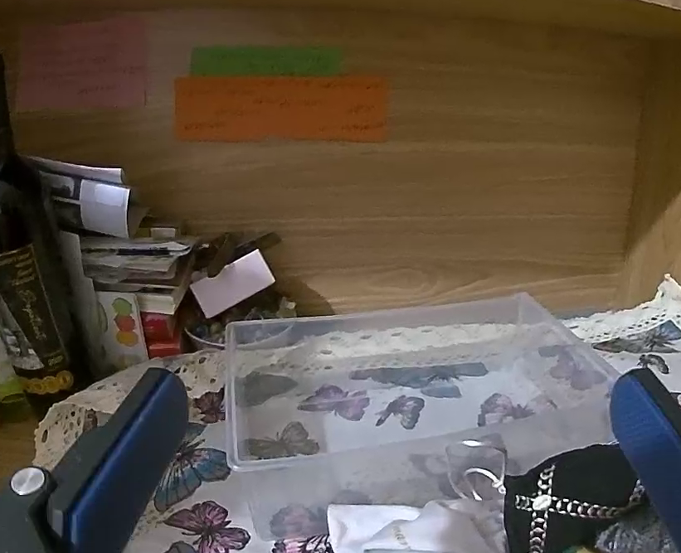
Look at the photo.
Q1. I want to know how far the pink note at x=81, y=66 is from the camera. Answer in cm. Not visible? Then just say skip.
A1. 42.6 centimeters

Q2. From the camera, how far is the black pouch at x=566, y=502? Answer in cm. Not visible? Then just say skip.
A2. 20.8 centimeters

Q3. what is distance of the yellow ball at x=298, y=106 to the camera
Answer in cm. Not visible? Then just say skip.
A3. skip

Q4. Is point x=87, y=14 in excess of 20 centimeters from the lens? Write 1 for yes and 0 for no.
A4. 1

